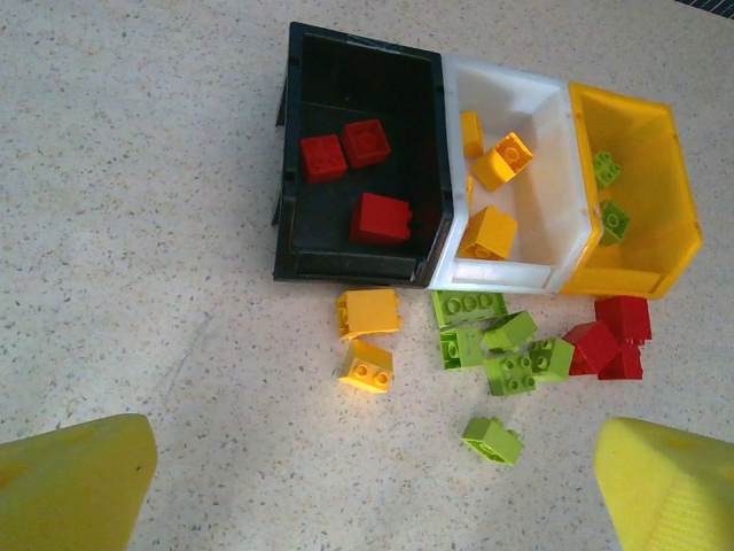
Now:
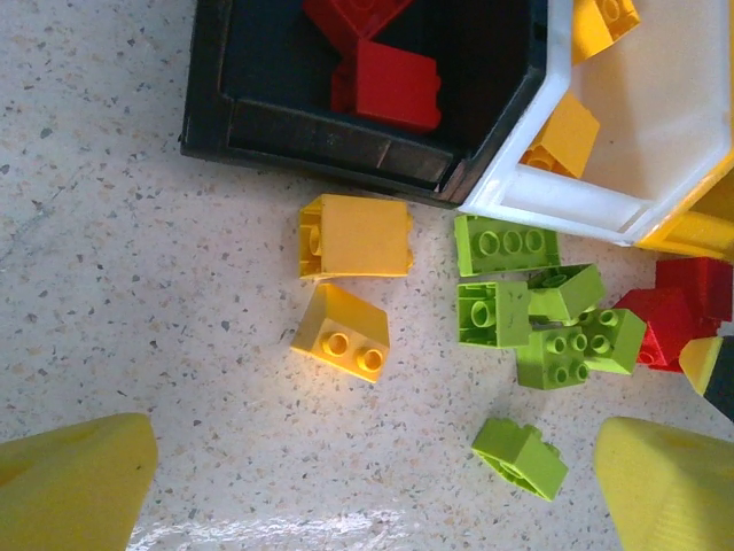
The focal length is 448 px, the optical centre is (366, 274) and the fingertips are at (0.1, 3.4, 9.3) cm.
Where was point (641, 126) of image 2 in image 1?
[546, 219]
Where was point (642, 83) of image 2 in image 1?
[542, 192]
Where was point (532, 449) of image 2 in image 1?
[495, 431]
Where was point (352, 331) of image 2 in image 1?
[370, 363]
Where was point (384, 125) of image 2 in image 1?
[375, 250]
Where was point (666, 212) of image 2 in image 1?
[569, 271]
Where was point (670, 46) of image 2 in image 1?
[551, 170]
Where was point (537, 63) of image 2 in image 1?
[448, 210]
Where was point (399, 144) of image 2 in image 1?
[385, 259]
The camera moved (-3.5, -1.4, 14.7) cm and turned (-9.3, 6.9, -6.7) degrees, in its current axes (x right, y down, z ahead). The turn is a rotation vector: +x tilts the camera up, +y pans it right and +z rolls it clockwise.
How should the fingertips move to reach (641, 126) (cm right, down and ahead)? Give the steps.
In image 1: (546, 219)
Lens distortion: small
Corrected for the turn = (546, 219) rotated by (9.3, -6.9, 6.7) degrees = (499, 165)
Disparity in x = 499 − 641 = -142 px
Pixels from centre = 499 − 366 = 133 px
Depth = (focal length × move right − pixels from centre × move ahead) / disparity = (448 × (-3.5) − 133 × 14.7) / (-142) = (-1568 − 1955.1) / (-142) = -3523.1 / (-142) = 24.8 cm
Right of the camera ≈ 15.4 cm
Down from the camera ≈ -8.3 cm
Offset = (right, down, depth) − fingertips = (15.4, -8.3, 24.8) − (0.1, 3.4, 9.3) = (15.3, -11.7, 15.5) cm
Is that point where the fingertips would close? no
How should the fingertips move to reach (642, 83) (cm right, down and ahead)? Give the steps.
In image 1: (542, 192)
Lens distortion: small
Corrected for the turn = (542, 192) rotated by (9.3, -6.9, 6.7) degrees = (500, 137)
Disparity in x = 500 − 642 = -142 px
Pixels from centre = 500 − 366 = 134 px
Depth = (focal length × move right − pixels from centre × move ahead) / disparity = (448 × (-3.5) − 134 × 14.7) / (-142) = (-1568 − 1969.8) / (-142) = -3537.8 / (-142) = 24.9 cm
Right of the camera ≈ 15.6 cm
Down from the camera ≈ -10.8 cm
Offset = (right, down, depth) − fingertips = (15.6, -10.8, 24.9) − (0.1, 3.4, 9.3) = (15.5, -14.2, 15.6) cm
Is that point where the fingertips would close? no
